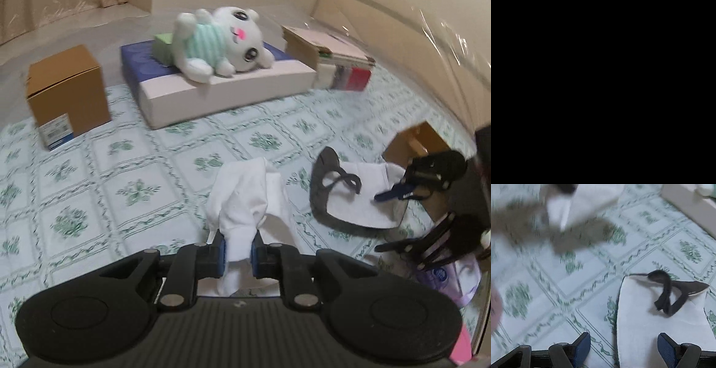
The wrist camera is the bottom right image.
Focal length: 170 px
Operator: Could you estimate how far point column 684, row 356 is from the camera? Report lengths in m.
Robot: 0.072m
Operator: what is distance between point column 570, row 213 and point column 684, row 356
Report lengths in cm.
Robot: 18.0cm
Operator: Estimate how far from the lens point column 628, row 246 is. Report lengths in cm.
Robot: 25.8cm
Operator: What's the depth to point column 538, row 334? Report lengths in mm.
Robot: 176mm
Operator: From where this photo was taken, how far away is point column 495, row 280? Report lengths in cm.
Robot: 20.6cm
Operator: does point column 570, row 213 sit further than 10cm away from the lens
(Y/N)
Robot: Y
